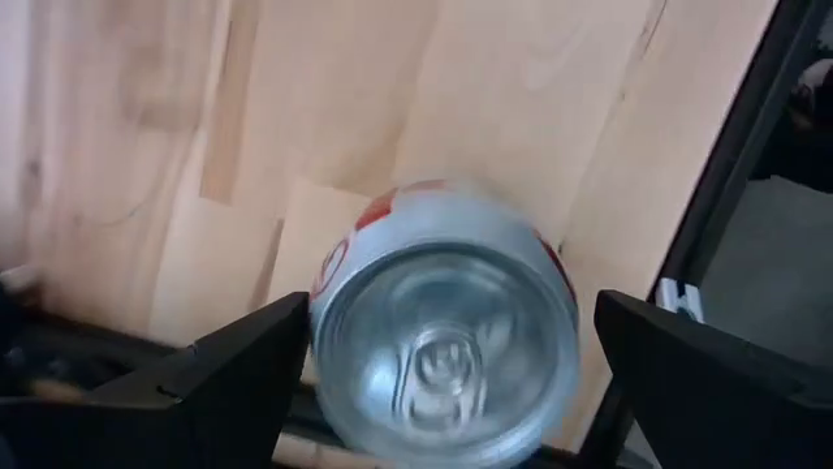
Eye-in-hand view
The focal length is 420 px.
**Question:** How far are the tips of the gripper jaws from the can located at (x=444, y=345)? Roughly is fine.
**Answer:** 0.02 metres

